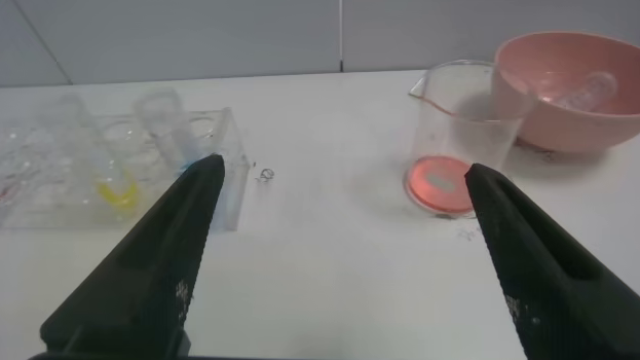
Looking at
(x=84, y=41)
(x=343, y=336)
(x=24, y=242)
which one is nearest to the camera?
(x=343, y=336)

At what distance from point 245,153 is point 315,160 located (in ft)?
0.252

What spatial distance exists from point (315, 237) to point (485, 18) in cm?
34.1

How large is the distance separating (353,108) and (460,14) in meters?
0.171

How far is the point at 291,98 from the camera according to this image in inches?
16.99

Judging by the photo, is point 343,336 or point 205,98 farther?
point 205,98

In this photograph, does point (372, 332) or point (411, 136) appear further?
point (411, 136)

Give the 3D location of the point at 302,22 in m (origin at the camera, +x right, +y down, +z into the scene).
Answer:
(-0.022, -0.196, 0.416)

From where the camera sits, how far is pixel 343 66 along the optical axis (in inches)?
18.02

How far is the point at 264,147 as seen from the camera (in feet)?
1.215

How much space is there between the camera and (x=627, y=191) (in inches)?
11.96

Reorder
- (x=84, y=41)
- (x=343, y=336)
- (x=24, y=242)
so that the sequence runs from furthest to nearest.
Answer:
(x=84, y=41) → (x=24, y=242) → (x=343, y=336)

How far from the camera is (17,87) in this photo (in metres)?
0.491

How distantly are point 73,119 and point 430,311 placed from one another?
29.1 centimetres

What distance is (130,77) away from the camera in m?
0.475

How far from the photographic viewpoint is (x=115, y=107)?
0.447 metres

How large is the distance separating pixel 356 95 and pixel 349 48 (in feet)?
0.212

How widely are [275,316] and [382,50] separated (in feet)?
1.158

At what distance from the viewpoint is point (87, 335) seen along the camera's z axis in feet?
0.197

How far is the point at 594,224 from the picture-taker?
0.282 meters

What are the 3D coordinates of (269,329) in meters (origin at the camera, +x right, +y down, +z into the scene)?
(-0.036, 0.107, 0.236)

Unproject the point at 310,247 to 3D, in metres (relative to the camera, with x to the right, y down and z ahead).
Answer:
(-0.008, 0.057, 0.280)
